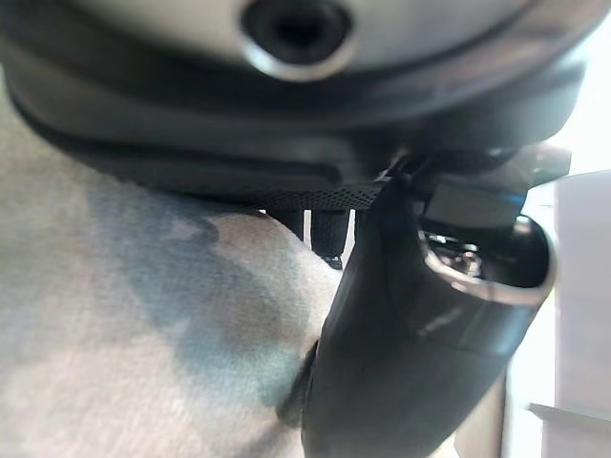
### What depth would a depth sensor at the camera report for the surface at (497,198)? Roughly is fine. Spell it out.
Six centimetres.

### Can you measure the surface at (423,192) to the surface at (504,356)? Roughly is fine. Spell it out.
Four centimetres.

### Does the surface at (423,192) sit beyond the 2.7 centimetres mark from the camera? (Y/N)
Y.

